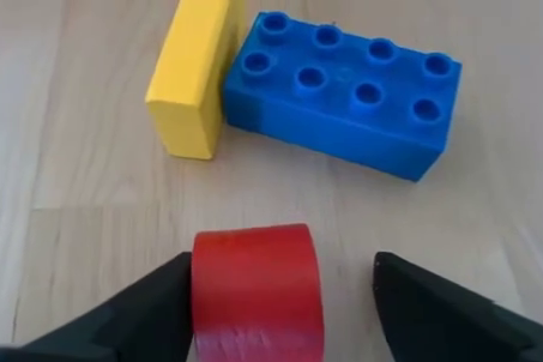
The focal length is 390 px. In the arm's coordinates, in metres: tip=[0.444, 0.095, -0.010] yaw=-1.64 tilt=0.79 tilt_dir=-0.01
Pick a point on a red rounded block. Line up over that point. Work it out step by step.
Red rounded block: pixel (257, 300)
Going straight down, the gripper lands at: (287, 276)
Offset right in the image ~ -0.007 m
Offset up in the image ~ -0.011 m
Image right, in the arm's axes = (cos(yaw), sin(yaw)) = (cos(-1.64), sin(-1.64)) = (-0.069, -0.998)
Image up, in the arm's axes = (-sin(yaw), cos(yaw)) = (0.998, -0.069)
Move = offset right * image right + offset up * image up = -0.007 * (-0.069, -0.998) + (-0.011) * (0.998, -0.069) = (-0.010, 0.008) m
Target = tip + move = (0.444, 0.095) + (-0.010, 0.008) = (0.434, 0.103) m
Distance to move = sqrt((-0.010)**2 + 0.008**2) = 0.013 m
Lined up before moving (within 0.02 m)? 0.013 < 0.02, so yes
